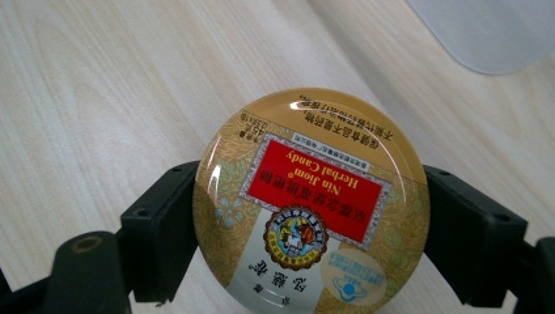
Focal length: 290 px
the round gold candy tin at 312,202 distance to camera (centimetres) ... 7.8
distance from camera to the box at 484,33 (centimetres) ... 15.0
est. distance the round gold candy tin at 312,202 to the box at 484,33 (centimetres) ... 14.7
range pixel 189,185 to pixel 258,97 (centimetres) ... 7.3
farther item, pixel 221,118 vs pixel 151,288 ... pixel 221,118
pixel 258,97 depth (from camera) (centimetres) ... 14.2
